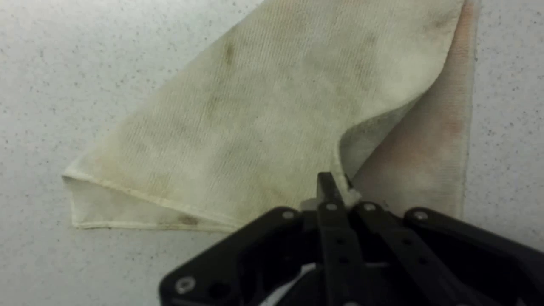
Operator: Quick one: depth of pixel (505, 246)?
Robot: roughly 10.1 centimeters
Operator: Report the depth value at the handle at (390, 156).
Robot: handle not visible
Operator: Is the towel at (255, 118) in excess of 30 centimeters from the lens? (yes/no)
Robot: no
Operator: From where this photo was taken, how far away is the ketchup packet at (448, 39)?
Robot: not in the image
